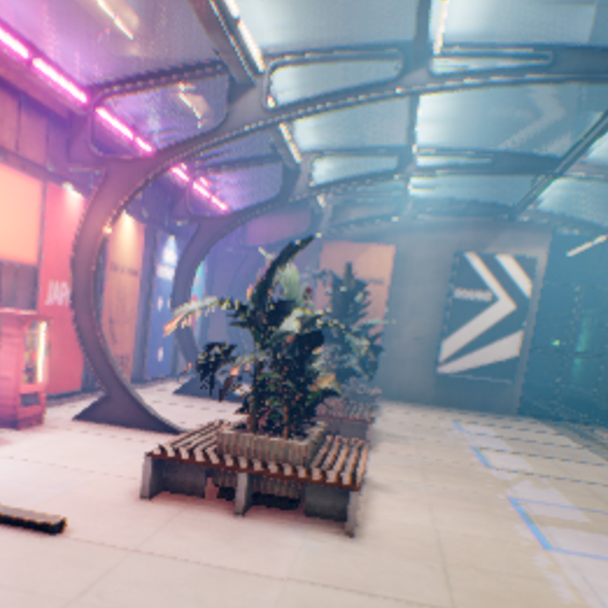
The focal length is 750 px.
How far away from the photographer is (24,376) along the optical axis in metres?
12.7

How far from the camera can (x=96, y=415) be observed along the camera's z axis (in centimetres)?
1427

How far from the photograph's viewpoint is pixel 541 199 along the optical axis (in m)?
29.3

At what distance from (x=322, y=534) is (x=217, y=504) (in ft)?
4.91

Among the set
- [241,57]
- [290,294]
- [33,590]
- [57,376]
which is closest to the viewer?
[33,590]

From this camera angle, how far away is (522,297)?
28.3m

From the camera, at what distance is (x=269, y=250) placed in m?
28.6

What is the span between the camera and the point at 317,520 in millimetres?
9078

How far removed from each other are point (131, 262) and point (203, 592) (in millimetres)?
15078

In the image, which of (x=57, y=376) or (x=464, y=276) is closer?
(x=57, y=376)

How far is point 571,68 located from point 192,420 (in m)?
9.48

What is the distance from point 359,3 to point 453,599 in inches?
1058

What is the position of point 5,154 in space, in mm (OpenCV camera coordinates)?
(-5335, -2548, 13307)

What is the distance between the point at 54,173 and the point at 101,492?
8.61m

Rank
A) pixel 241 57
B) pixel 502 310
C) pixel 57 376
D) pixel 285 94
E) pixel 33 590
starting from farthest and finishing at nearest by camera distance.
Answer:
pixel 285 94, pixel 502 310, pixel 57 376, pixel 241 57, pixel 33 590

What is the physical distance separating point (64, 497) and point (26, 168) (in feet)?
26.1

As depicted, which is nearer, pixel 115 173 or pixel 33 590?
pixel 33 590

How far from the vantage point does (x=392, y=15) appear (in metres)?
30.2

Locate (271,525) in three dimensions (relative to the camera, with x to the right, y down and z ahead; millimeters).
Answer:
(-402, 2639, 8536)

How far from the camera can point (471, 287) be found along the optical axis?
28492 millimetres

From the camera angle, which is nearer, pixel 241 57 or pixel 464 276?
pixel 241 57

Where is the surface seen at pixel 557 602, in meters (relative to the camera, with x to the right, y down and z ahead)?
(2.43, 2.94, 7.28)

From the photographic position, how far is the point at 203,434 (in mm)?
10935
